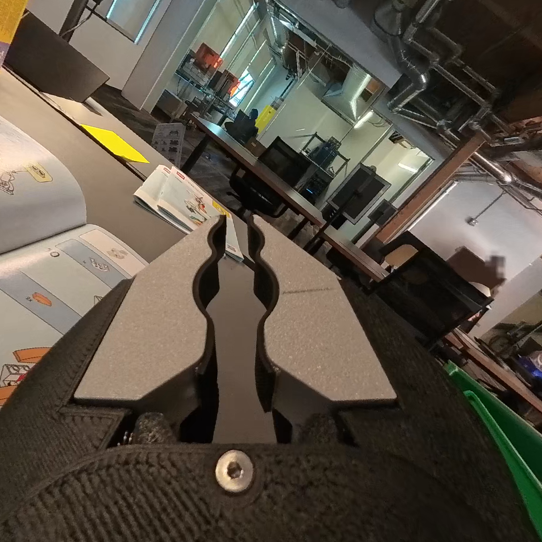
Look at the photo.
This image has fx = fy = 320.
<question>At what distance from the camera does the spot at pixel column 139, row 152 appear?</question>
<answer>0.480 m</answer>
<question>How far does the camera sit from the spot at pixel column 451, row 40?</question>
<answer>3.968 m</answer>
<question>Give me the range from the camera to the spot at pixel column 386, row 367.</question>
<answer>0.075 m</answer>
